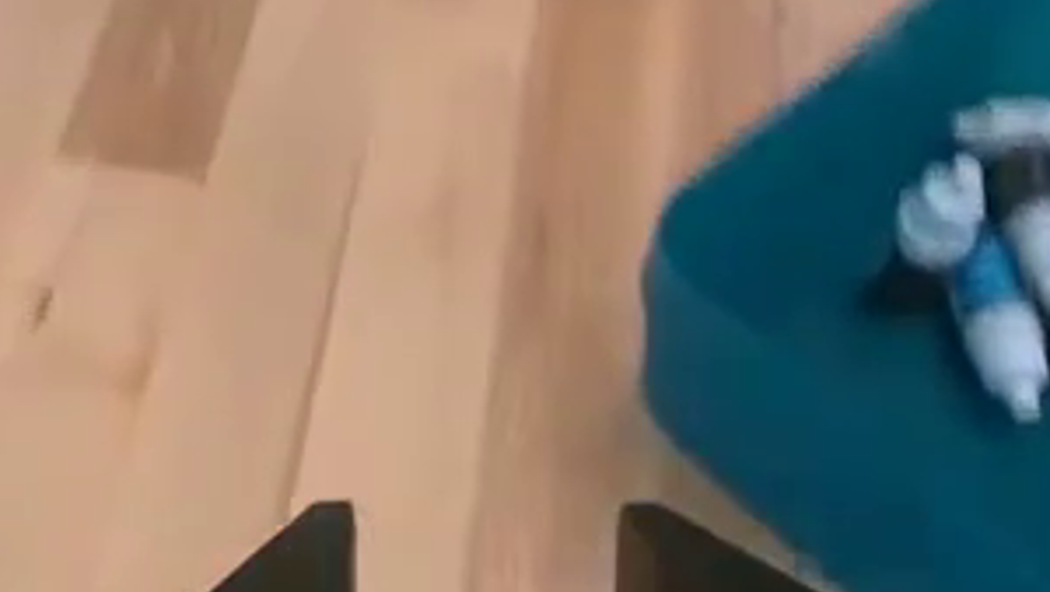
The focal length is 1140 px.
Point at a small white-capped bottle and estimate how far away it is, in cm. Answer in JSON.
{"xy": [939, 208], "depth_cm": 27.1}
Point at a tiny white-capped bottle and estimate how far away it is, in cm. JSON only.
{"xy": [999, 327], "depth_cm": 28.1}
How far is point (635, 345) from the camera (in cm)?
30.2
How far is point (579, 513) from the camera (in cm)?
27.8
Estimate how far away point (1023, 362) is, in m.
0.276
